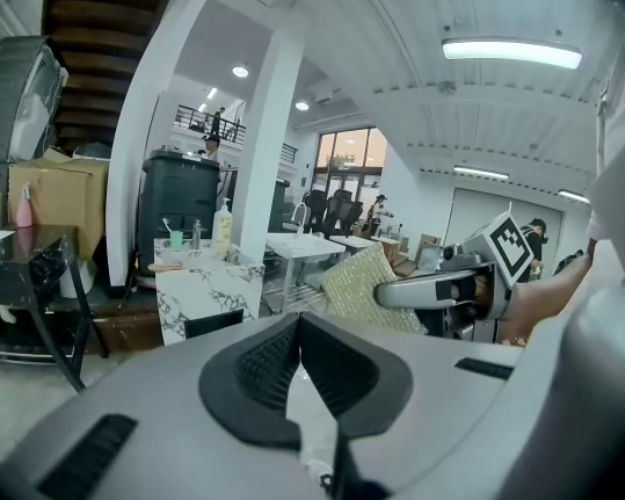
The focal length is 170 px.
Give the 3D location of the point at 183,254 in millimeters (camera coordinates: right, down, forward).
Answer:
(-687, 40, 805)

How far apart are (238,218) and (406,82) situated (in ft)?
8.559

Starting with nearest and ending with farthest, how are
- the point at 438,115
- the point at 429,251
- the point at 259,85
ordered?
the point at 259,85, the point at 438,115, the point at 429,251

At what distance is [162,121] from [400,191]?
642.5cm

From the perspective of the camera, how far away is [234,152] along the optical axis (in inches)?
207.17

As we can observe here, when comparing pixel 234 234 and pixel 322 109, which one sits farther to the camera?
pixel 322 109

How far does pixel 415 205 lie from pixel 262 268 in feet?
19.957

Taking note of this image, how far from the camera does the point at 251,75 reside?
10.580 ft

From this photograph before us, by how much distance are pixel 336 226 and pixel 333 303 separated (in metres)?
3.057

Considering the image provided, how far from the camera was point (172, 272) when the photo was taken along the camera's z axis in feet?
1.668

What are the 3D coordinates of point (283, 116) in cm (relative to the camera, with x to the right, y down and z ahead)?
(-19.5, -96.9, 105.5)

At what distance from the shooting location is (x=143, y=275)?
0.971 meters

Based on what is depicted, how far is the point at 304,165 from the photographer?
663.0 centimetres

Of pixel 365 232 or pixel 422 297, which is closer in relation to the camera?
pixel 422 297

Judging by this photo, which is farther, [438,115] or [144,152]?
[438,115]

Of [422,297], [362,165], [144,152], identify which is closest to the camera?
[422,297]

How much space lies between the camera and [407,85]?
1575 mm

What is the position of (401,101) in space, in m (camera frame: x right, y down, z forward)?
(1.341, -2.061, 1.880)

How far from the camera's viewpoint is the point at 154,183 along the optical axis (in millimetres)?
857

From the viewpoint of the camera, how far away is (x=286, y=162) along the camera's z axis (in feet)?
20.061

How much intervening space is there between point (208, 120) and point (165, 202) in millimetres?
5851

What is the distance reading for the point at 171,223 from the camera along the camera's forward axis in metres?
1.011

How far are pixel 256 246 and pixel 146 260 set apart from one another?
0.842m
